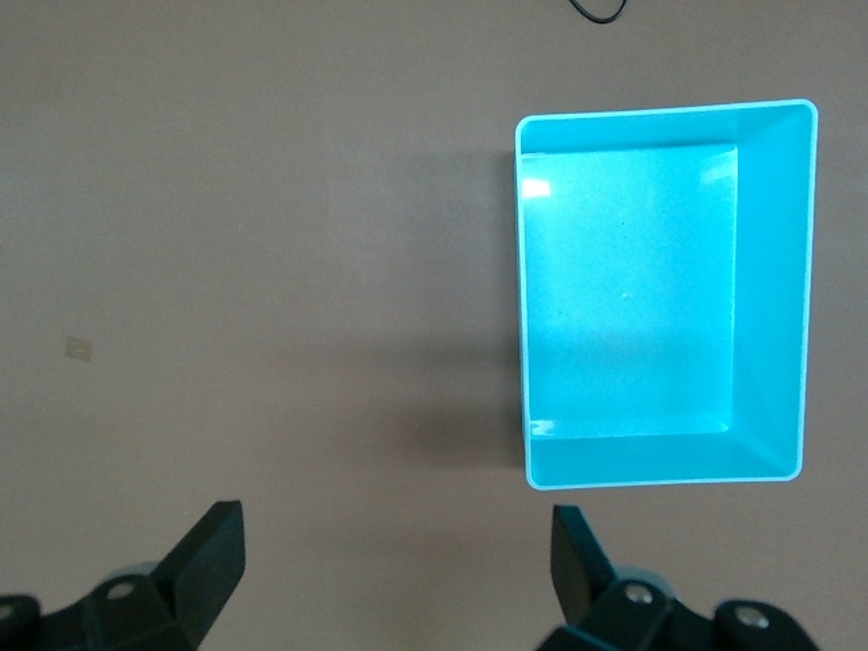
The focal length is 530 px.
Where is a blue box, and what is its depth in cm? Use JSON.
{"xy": [773, 271], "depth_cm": 46.8}
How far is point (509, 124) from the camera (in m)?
0.521
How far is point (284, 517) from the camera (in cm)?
58.3
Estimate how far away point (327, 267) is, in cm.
54.6
